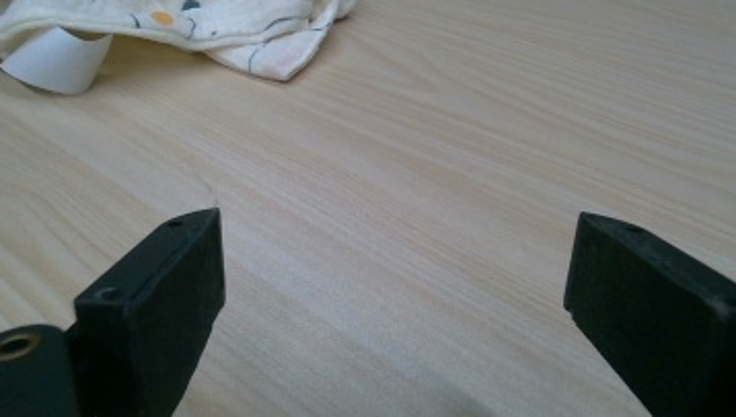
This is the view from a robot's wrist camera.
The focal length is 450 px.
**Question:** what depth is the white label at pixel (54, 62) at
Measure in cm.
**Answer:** 18.7 centimetres

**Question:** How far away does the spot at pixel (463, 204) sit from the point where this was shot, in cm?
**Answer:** 17.3 centimetres

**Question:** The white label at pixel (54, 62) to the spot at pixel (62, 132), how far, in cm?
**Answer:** 3.4 centimetres

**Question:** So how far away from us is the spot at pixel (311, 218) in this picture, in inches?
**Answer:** 6.4 inches

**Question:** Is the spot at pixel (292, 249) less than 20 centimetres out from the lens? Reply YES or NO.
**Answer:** YES

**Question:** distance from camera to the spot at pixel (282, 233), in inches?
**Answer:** 6.2 inches

